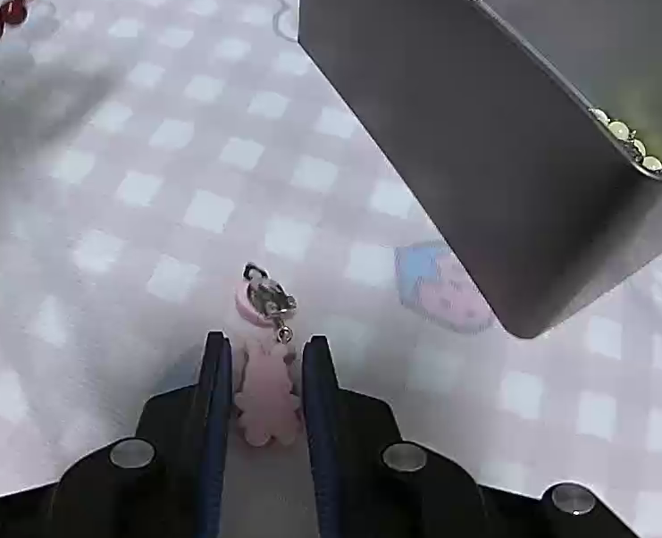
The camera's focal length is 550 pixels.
Please report the distance between the lens and point (276,19). Give it in cm.
20.6 cm.
Is point (222,12) or is point (555,194) the farther one from the camera?
It would be point (222,12).
Point (142,283) further away than point (392,426)?
Yes.
